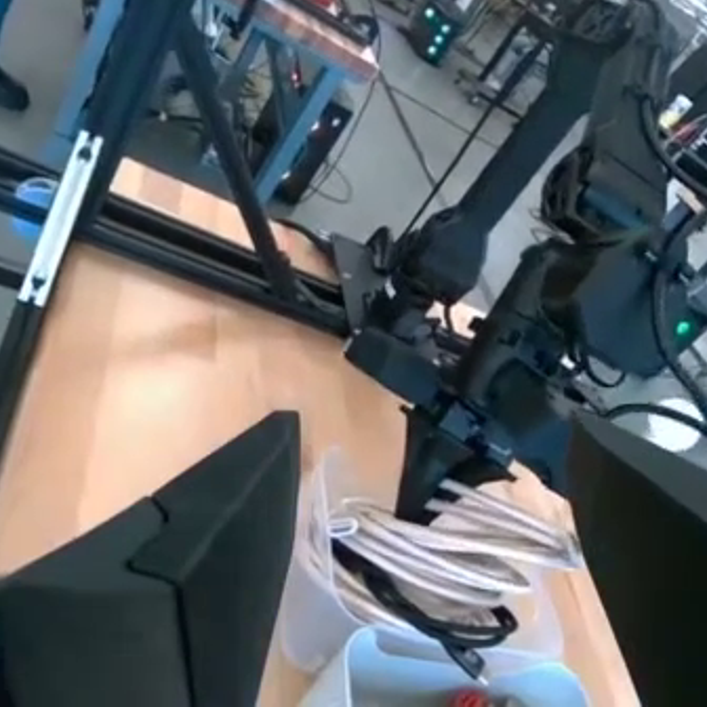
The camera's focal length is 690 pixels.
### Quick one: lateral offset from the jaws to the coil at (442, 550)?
Right: 30 mm.

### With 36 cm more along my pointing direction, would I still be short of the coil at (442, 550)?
No.

